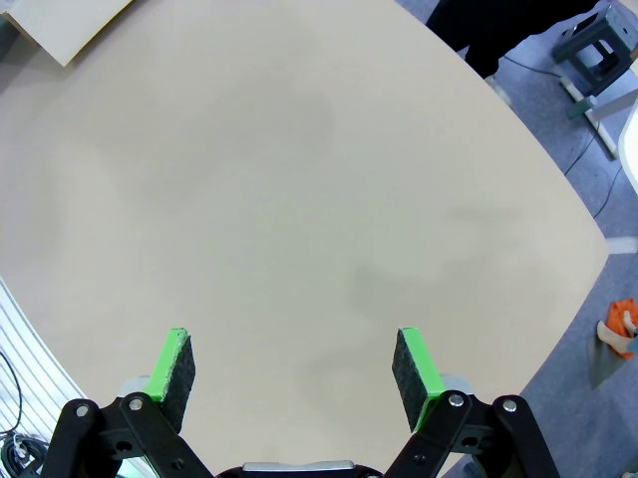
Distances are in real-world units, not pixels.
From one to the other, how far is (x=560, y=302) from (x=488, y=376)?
5.35 inches

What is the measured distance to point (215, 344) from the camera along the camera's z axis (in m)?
0.345

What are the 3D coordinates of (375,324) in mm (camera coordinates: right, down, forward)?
(57, 80, 359)

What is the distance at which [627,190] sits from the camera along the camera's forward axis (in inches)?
54.56

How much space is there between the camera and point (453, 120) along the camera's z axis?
37.8 centimetres

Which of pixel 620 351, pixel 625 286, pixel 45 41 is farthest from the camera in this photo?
pixel 625 286

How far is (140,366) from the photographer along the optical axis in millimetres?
336

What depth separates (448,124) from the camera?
0.377m

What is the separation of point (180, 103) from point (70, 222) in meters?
0.182

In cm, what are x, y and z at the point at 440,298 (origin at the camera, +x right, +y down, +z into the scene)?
(12.8, 5.6, 36.7)

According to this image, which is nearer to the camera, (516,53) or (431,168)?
(431,168)

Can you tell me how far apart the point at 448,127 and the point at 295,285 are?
243 mm

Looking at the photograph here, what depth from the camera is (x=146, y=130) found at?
33.9 cm

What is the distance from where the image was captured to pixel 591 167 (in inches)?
53.95

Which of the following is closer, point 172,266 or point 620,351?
point 172,266

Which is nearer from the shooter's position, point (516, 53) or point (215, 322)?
point (215, 322)

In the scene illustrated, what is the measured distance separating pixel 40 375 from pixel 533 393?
1.664 meters

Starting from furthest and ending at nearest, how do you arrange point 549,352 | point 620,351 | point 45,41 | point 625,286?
point 625,286, point 620,351, point 549,352, point 45,41

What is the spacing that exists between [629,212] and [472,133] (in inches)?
69.28

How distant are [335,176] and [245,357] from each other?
0.204 m

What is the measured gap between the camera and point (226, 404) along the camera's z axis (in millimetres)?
343

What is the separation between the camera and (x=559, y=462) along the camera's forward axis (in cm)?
126.9

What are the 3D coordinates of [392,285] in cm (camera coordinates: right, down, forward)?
(7.4, 4.0, 36.3)
